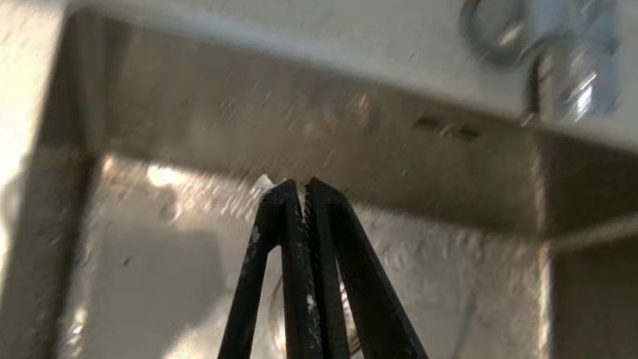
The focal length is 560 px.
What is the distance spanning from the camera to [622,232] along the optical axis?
0.530m

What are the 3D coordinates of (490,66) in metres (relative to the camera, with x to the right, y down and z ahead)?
(0.104, -0.069, 0.367)

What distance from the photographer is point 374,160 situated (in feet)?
1.471

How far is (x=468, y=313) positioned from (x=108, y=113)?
1.309 ft

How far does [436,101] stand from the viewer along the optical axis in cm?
35.8

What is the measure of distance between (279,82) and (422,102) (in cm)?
8.9

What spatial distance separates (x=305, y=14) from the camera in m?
0.323

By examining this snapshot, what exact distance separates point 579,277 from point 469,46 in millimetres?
312

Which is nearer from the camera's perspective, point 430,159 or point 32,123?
point 32,123

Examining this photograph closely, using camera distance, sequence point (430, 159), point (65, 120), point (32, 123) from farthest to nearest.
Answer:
point (430, 159) → point (65, 120) → point (32, 123)

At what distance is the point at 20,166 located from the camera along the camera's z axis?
0.237m

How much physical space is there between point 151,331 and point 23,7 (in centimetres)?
29.1

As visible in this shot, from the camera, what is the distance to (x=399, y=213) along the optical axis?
0.559m

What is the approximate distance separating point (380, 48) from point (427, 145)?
4.04 inches

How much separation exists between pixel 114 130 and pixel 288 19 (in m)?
0.184

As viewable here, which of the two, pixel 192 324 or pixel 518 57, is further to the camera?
pixel 192 324

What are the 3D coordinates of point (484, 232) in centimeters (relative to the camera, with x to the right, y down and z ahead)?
(16.7, 5.7, 59.6)

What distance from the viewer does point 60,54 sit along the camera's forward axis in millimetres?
265

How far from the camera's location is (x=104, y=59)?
31.6cm

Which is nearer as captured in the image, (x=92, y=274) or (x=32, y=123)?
(x=32, y=123)

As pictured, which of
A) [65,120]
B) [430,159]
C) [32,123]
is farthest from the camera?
[430,159]

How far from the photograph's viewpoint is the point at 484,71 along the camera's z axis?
36.5cm

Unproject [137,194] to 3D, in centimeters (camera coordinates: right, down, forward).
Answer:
(-16.3, 1.3, 48.2)
